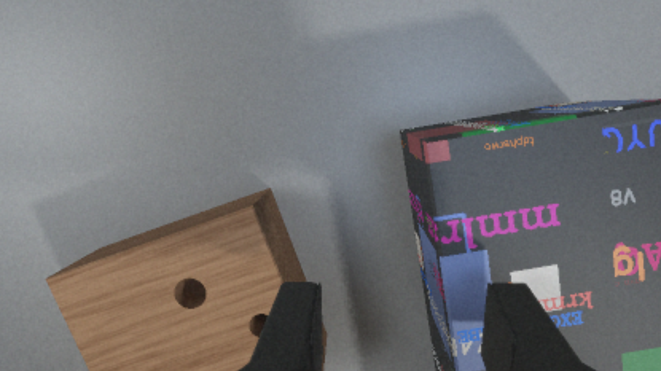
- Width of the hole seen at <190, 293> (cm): 0.9
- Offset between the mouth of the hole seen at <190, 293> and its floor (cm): 1.1
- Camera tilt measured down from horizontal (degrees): 82
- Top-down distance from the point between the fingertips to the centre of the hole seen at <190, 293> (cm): 5.9
